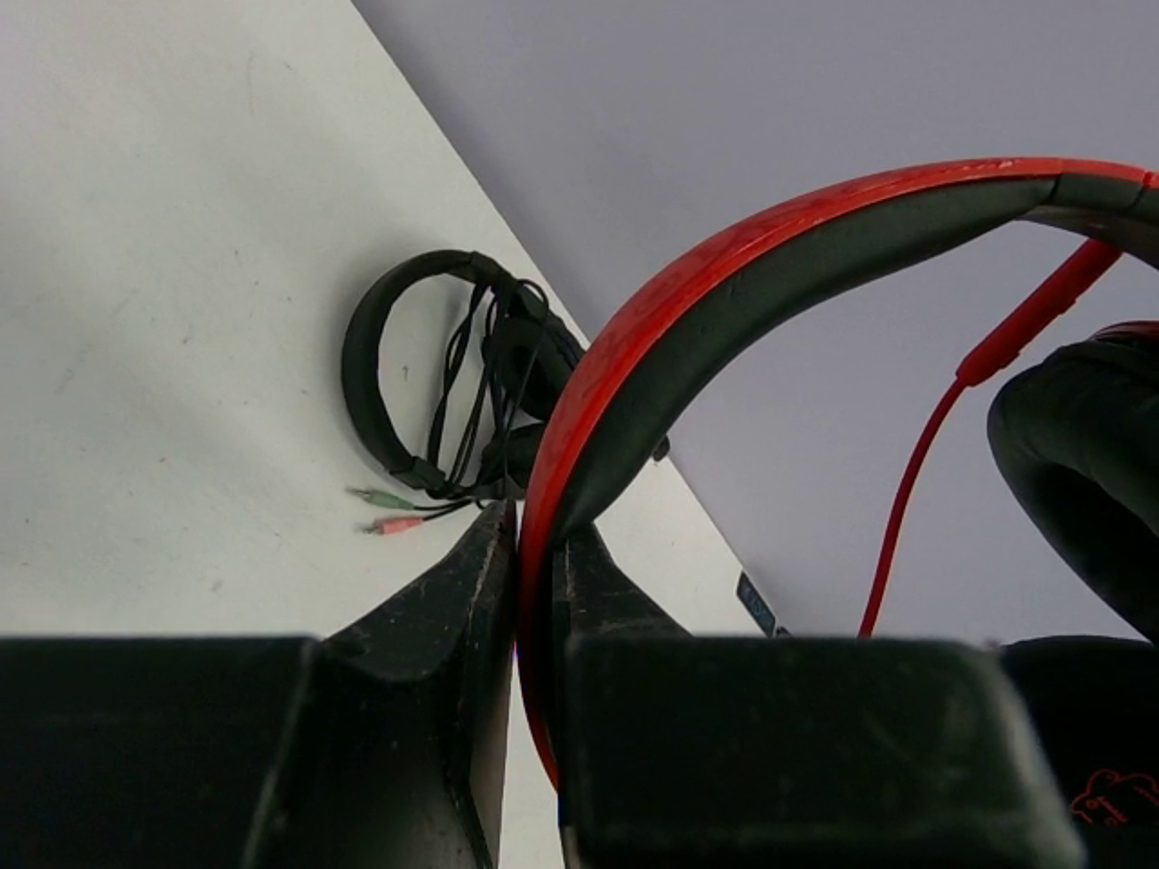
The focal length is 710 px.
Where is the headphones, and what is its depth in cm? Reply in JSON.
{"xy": [529, 348], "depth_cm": 49.0}
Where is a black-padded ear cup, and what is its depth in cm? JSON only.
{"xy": [1072, 426], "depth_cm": 13.3}
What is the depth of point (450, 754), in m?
0.060
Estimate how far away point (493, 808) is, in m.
0.089
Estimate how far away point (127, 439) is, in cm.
34.0
